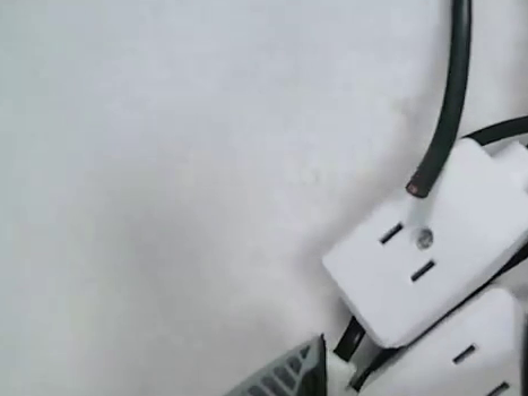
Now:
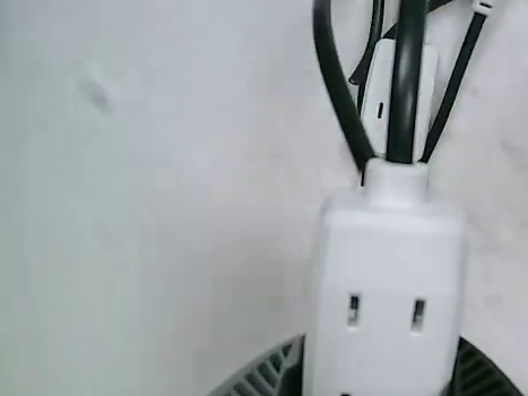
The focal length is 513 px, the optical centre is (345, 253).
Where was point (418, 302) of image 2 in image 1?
moved
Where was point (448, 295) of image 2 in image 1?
moved
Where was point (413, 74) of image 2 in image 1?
moved
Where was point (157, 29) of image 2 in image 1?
out of view
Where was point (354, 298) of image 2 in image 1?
moved
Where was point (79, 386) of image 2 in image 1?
out of view
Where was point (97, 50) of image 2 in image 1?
out of view
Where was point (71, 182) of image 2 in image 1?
out of view
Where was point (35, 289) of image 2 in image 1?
out of view
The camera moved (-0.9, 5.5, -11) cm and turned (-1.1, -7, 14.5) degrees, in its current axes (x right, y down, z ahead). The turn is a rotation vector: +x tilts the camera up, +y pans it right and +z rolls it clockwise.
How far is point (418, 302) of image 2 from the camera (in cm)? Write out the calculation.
In image 1: it moved, so can't triangulate
Depth: about 10.6 cm
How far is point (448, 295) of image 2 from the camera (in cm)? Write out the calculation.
In image 1: it moved, so can't triangulate
Depth: about 10.3 cm
